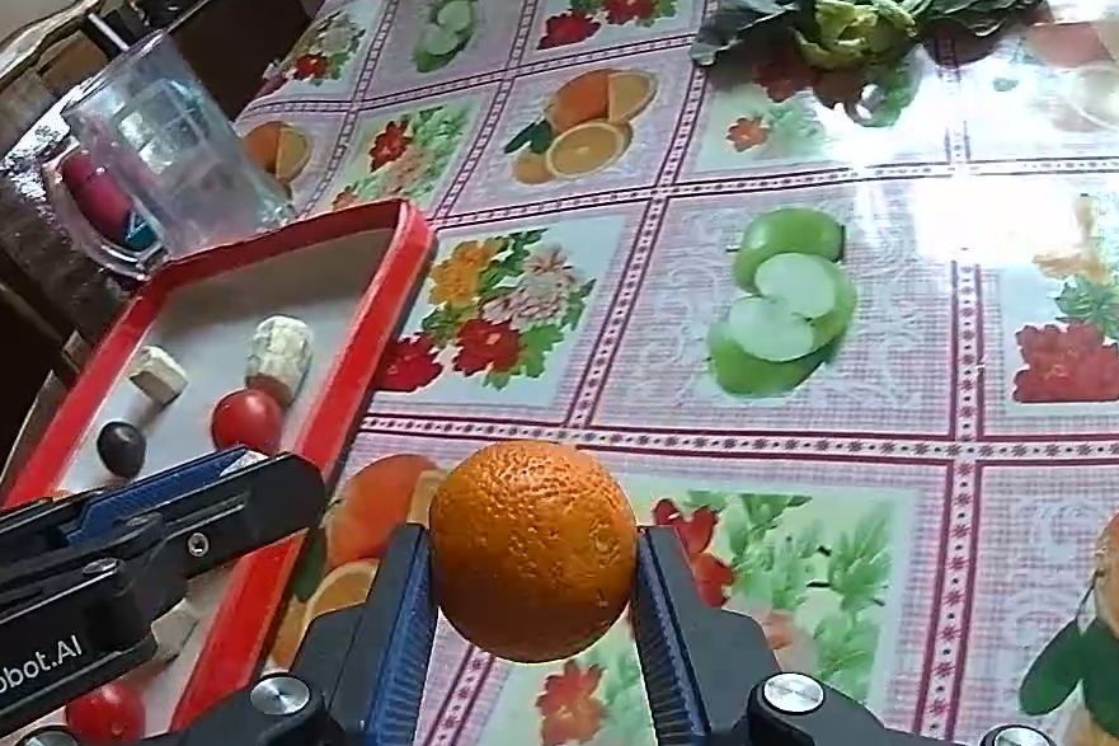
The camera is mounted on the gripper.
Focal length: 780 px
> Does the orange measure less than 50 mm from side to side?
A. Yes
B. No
A. Yes
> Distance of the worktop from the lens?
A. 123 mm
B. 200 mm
B. 200 mm
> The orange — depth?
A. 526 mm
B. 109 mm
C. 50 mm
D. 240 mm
B. 109 mm
